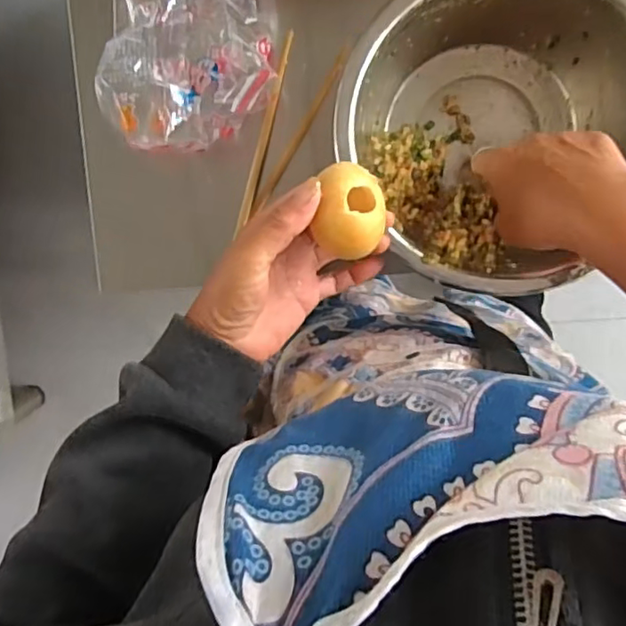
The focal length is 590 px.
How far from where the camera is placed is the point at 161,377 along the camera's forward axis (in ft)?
1.211

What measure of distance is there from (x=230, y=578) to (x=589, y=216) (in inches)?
10.62

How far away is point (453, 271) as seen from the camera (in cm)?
42.9

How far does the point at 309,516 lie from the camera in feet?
0.671

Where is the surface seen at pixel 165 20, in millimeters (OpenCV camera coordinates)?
(-118, -234, 440)

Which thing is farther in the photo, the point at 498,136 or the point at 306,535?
the point at 498,136

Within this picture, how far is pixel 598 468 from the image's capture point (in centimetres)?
16.2

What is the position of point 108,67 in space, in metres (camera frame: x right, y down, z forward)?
(-0.170, -0.204, 0.459)

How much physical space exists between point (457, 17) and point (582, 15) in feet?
0.292

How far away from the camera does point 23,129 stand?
48.18 inches

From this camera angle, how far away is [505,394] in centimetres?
21.7

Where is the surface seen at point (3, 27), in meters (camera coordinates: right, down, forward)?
(-0.658, -0.605, 1.151)

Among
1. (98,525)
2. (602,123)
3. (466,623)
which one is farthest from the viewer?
(602,123)

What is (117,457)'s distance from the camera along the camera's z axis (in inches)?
14.06

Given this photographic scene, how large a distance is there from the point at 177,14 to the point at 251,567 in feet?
1.361

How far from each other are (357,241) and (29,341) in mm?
1209

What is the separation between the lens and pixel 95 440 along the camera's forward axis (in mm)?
367

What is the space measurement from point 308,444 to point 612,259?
210mm

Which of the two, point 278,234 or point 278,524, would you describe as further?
point 278,234

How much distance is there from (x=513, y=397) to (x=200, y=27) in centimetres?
39.5

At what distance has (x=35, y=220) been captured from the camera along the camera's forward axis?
1.298 metres

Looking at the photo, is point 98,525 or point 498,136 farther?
point 498,136

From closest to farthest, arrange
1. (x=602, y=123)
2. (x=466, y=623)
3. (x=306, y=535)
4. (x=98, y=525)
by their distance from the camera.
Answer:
(x=466, y=623)
(x=306, y=535)
(x=98, y=525)
(x=602, y=123)
